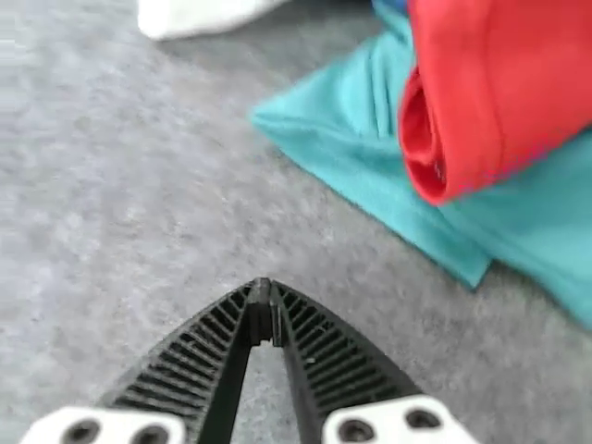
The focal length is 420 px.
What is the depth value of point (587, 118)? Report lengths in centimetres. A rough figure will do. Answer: 11 centimetres
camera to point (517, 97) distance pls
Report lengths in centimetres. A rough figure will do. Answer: 10 centimetres
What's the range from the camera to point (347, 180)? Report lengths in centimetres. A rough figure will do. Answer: 15 centimetres
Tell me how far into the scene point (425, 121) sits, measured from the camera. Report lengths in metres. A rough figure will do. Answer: 0.12 metres
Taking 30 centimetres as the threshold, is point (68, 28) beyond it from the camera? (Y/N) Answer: N
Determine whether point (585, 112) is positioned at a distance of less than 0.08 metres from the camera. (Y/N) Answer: N
